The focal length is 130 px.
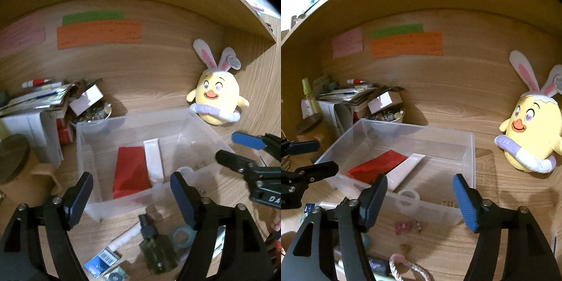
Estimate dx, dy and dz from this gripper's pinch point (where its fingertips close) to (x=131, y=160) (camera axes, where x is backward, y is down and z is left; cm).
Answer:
(-12.3, 0.4, 0.8)

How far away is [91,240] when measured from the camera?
0.148 m

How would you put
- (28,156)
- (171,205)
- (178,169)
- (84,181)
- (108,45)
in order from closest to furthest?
(84,181) < (28,156) < (171,205) < (178,169) < (108,45)

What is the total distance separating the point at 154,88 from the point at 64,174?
336 mm

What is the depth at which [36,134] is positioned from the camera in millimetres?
167

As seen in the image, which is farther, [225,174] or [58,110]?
[225,174]

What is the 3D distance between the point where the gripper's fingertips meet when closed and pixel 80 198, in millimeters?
61

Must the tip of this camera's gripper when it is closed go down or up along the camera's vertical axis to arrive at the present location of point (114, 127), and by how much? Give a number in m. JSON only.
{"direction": "up", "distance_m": 0.059}

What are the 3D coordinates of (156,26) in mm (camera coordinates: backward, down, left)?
(-251, -298, -48)

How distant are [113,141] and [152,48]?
26.6 centimetres

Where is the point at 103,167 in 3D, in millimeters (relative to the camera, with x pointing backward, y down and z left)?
(-252, 54, 72)

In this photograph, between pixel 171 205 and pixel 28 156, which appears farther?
pixel 171 205

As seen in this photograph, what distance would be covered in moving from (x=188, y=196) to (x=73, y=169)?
0.771 ft

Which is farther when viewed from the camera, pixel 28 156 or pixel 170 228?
pixel 170 228

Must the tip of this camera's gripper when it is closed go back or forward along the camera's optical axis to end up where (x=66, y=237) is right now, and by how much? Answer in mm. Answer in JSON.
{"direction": "back", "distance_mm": 86}

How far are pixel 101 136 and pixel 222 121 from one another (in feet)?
1.124

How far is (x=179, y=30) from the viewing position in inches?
10.64

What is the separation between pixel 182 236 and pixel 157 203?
74 mm

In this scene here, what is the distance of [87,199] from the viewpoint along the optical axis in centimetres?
9.2

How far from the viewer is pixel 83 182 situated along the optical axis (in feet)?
0.298

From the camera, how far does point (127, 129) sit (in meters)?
0.274

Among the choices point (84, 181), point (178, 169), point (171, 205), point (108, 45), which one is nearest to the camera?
point (84, 181)

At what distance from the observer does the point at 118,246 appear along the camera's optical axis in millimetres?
145

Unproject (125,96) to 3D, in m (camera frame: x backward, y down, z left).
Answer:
(-0.365, -0.126, 0.041)

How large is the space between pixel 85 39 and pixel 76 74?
3.68 inches

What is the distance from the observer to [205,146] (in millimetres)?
273

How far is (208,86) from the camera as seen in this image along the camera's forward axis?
1.105 ft
